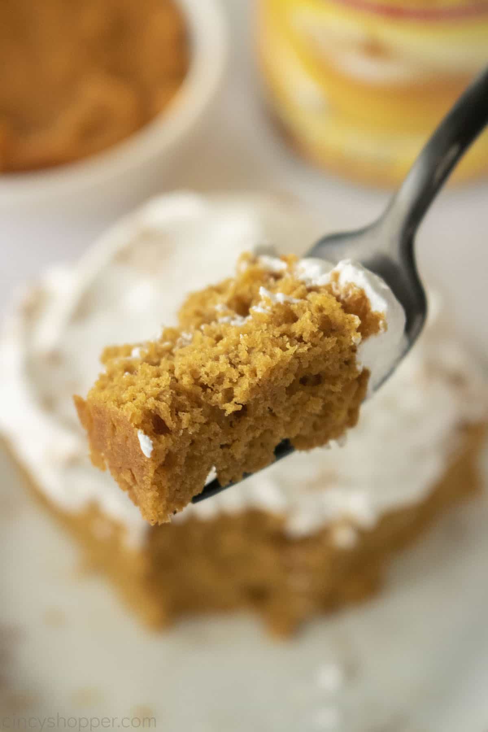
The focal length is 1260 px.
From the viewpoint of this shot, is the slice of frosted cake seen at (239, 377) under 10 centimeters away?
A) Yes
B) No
B
